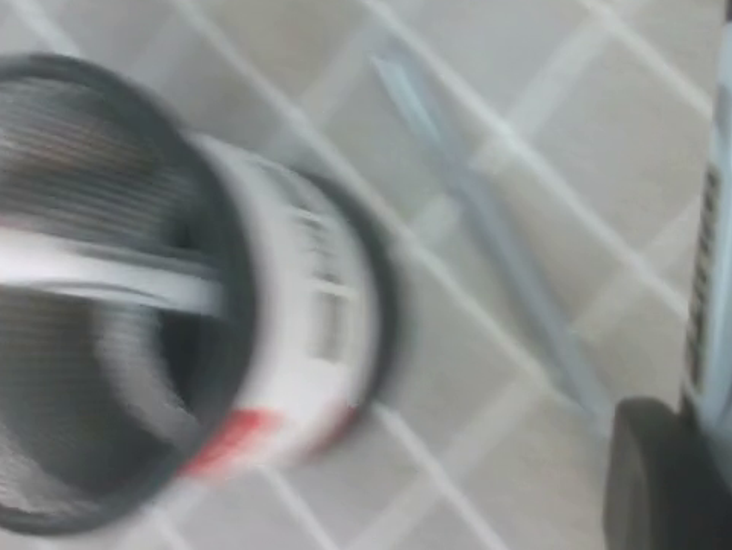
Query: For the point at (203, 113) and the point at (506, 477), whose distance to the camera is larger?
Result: the point at (203, 113)
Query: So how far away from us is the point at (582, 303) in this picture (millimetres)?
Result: 234 mm
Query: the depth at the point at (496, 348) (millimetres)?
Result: 242 mm
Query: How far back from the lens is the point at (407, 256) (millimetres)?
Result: 255 mm
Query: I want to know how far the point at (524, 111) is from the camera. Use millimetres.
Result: 245 mm
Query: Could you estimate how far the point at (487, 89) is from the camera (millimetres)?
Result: 250 mm
